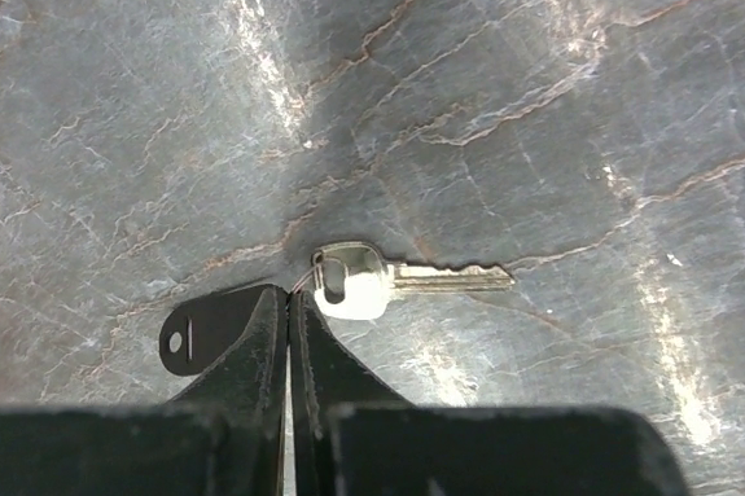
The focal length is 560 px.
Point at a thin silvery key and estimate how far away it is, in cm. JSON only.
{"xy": [362, 281], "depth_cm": 15.3}
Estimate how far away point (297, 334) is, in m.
0.113
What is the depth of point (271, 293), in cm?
15.6
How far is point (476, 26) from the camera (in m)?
0.115
